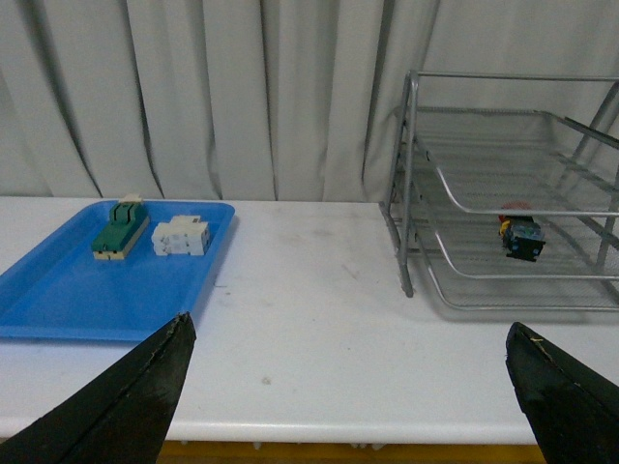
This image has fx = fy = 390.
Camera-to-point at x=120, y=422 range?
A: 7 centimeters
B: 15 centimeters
A
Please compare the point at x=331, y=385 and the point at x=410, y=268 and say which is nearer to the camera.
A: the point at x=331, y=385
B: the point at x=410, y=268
A
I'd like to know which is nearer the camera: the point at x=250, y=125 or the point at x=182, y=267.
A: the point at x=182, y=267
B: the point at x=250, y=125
A
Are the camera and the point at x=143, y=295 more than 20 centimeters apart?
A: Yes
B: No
A
